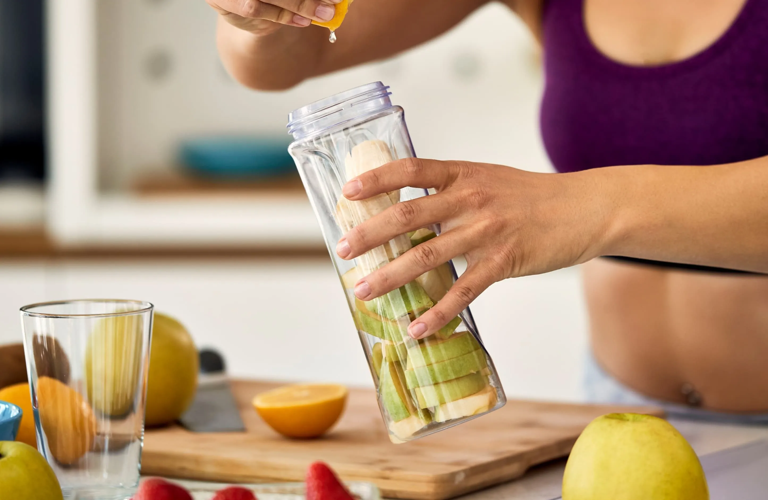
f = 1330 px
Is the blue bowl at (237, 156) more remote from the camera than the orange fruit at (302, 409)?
yes
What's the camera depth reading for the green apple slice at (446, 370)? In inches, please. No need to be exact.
33 in
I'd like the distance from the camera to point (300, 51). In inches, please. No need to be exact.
44 in
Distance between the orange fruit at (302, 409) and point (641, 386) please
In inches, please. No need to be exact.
15 in
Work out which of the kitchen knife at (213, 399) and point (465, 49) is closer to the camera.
the kitchen knife at (213, 399)
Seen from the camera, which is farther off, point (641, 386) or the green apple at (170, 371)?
point (641, 386)
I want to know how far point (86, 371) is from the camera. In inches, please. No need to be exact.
32 in
